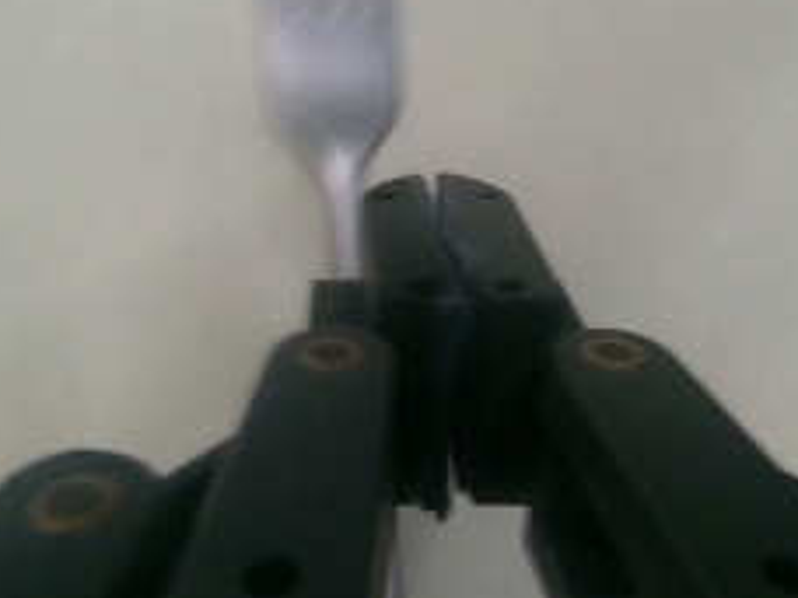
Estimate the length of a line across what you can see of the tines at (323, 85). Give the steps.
True size: about 2.4 cm
Endpoints: (264, 85), (400, 85)
Apparent size = 400 - 264 = 136 px
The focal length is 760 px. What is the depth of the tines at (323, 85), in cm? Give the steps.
Depth = focal length * true size / apparent size = 760 * 2.4 / 136 = 13.4 cm
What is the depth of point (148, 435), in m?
0.126
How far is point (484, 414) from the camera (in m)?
0.086
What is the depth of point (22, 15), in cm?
12.1
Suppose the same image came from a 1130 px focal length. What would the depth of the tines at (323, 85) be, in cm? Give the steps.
Depth = focal length * true size / apparent size = 1130 * 2.4 / 136 = 19.9 cm
